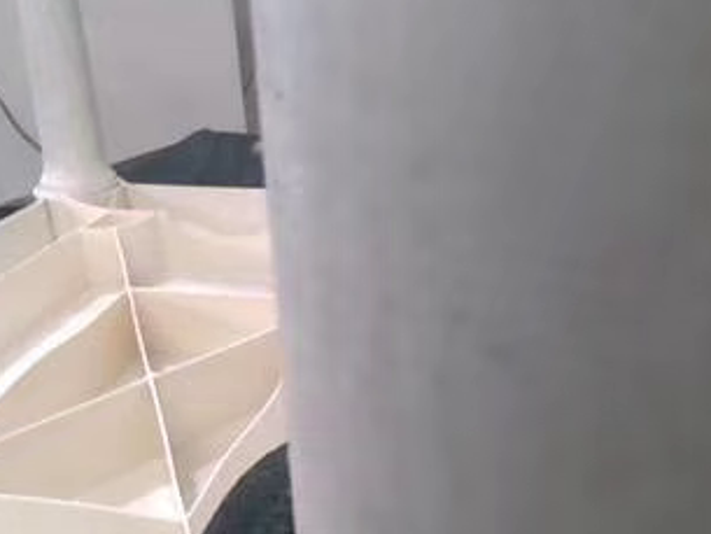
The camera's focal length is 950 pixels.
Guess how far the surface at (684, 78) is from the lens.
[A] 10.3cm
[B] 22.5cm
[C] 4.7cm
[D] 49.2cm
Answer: [C]
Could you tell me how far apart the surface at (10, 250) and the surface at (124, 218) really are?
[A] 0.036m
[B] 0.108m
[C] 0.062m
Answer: [C]
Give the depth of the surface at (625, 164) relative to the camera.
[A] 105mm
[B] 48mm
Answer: [B]
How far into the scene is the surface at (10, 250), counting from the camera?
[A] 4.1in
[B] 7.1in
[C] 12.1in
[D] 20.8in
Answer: [D]
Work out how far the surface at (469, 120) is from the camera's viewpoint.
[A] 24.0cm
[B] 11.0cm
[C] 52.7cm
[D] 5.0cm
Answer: [D]
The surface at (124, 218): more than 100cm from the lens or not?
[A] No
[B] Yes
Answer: [A]
